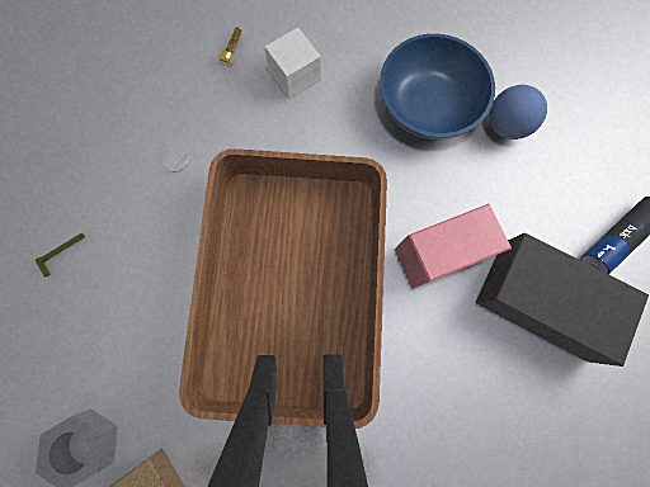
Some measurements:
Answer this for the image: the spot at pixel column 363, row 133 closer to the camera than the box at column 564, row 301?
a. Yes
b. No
b. No
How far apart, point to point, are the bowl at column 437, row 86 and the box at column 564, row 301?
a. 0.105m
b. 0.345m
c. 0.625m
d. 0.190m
d. 0.190m
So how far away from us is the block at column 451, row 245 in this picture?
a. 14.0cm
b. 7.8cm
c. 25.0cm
c. 25.0cm
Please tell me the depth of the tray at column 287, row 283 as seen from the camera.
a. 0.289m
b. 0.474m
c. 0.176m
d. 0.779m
a. 0.289m
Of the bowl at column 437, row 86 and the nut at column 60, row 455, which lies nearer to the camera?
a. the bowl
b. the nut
b. the nut
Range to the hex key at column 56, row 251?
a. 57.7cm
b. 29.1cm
b. 29.1cm
